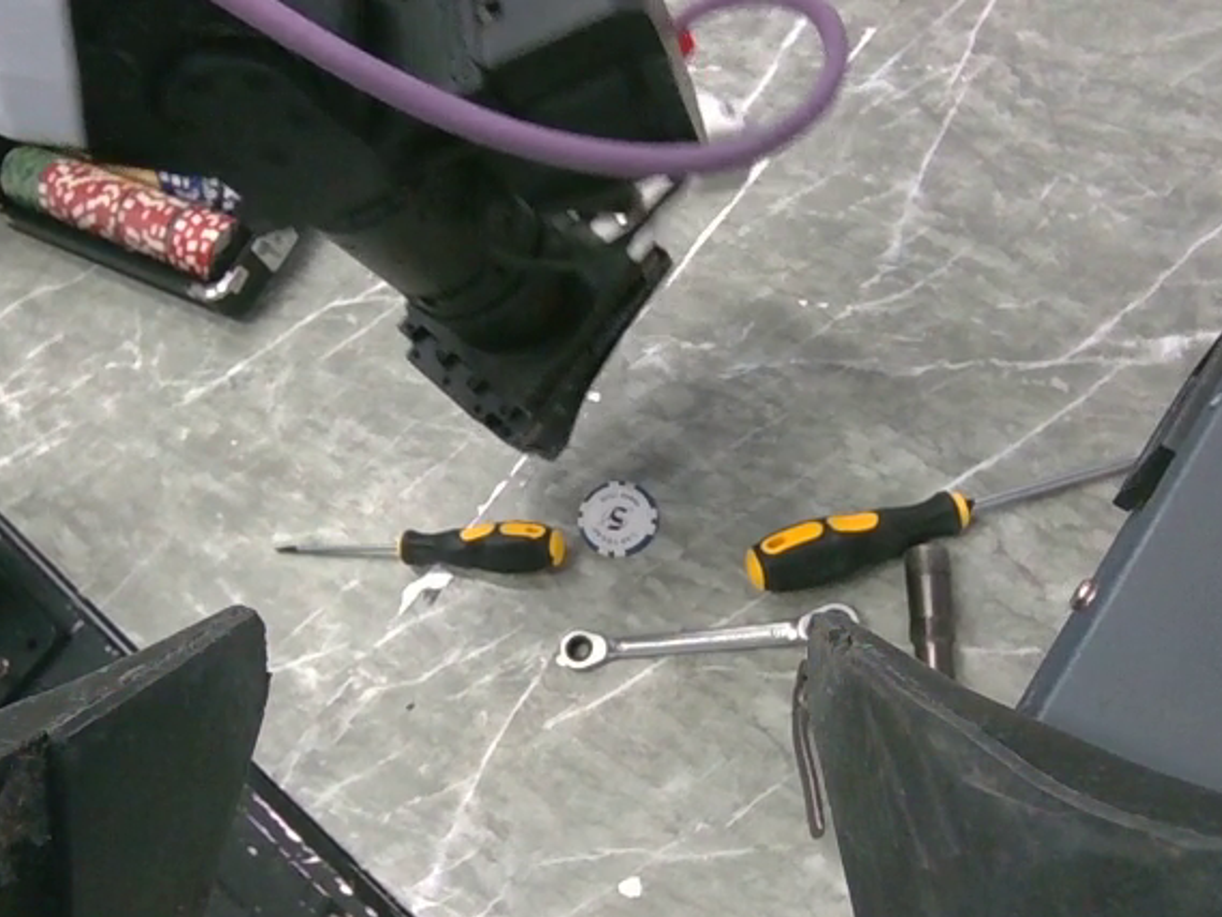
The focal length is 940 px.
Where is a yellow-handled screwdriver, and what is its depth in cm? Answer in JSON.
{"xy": [514, 546], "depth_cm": 45.1}
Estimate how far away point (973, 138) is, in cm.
51.2
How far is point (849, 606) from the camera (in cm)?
43.2
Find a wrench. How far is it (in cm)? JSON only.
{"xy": [591, 649], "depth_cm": 45.0}
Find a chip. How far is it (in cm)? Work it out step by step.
Pixel: (615, 520)
Opposite edges: (578, 519), (658, 519)
Span in the image = 658 - 578 = 80 px
Physical span ≈ 4.0 cm
Depth = focal length × physical span / span in the image = 940 × 4.0 / 80 = 47.0 cm
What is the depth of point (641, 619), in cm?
45.2
